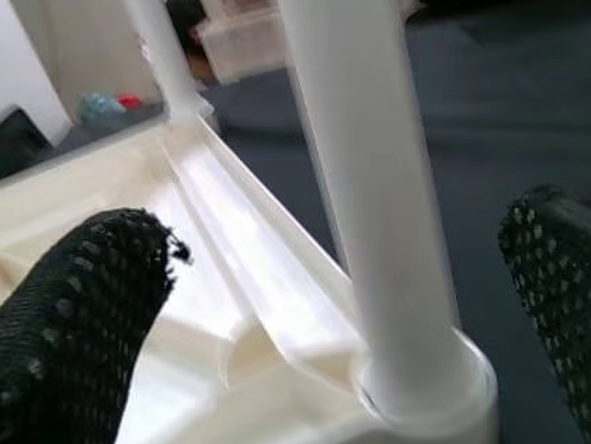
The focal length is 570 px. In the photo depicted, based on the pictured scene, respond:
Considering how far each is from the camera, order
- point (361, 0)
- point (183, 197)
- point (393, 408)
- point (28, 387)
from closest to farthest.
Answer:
point (28, 387), point (361, 0), point (393, 408), point (183, 197)

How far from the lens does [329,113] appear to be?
0.522 ft

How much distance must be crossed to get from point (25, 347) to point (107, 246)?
0.023 metres

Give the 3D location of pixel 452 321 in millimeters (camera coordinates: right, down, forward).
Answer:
(55, 34, 201)

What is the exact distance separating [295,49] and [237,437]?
174 millimetres

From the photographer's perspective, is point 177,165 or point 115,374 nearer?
point 115,374

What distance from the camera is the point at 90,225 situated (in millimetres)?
85

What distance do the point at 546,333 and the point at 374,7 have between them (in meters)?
0.095

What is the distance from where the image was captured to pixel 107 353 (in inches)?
2.96

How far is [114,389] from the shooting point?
77mm

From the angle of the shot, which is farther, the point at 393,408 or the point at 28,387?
the point at 393,408

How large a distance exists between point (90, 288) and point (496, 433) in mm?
198

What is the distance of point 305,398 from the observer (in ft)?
0.814

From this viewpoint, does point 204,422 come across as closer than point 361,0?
No

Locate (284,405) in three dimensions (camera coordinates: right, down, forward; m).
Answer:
(-0.005, 0.081, 0.254)

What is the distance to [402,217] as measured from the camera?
0.173 meters

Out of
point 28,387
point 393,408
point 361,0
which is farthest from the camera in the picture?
point 393,408

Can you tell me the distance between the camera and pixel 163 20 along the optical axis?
19.55 inches

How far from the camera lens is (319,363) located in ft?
0.811

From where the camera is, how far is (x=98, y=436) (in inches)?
2.86

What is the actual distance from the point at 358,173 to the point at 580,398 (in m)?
0.098

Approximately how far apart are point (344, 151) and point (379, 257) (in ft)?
0.126

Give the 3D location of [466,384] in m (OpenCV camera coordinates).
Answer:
(0.061, 0.058, 0.207)
